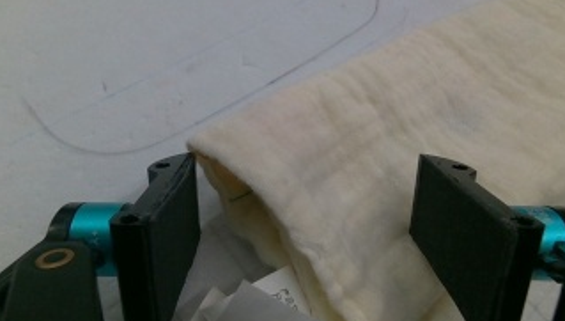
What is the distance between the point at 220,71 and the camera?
13.3cm

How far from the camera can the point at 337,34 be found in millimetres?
150

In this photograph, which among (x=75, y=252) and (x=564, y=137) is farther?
(x=564, y=137)

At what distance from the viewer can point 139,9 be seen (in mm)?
142

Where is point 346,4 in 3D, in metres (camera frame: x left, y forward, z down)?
(-0.026, 0.160, -0.065)

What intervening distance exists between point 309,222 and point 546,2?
0.142 meters

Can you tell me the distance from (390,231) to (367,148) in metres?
0.021

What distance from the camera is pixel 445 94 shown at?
0.388 feet

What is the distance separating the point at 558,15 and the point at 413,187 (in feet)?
0.361

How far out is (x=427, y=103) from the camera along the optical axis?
0.350ft

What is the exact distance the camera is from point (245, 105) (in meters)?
0.128

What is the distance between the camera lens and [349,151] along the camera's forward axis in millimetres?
95

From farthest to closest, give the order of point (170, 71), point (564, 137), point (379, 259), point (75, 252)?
point (170, 71), point (564, 137), point (379, 259), point (75, 252)

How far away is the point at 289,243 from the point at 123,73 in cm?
8.8

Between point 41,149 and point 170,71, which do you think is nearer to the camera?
point 41,149

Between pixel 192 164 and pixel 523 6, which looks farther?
pixel 523 6

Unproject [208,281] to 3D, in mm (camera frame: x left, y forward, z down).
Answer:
(20, 101, 32)

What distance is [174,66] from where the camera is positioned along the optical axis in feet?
0.431

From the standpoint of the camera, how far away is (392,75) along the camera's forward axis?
0.114 meters

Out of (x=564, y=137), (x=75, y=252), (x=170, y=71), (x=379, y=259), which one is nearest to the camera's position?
(x=75, y=252)

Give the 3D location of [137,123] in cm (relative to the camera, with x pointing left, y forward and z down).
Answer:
(4.6, 11.9, -1.2)

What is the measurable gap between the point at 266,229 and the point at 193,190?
0.063ft

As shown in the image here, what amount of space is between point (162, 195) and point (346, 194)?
41 millimetres
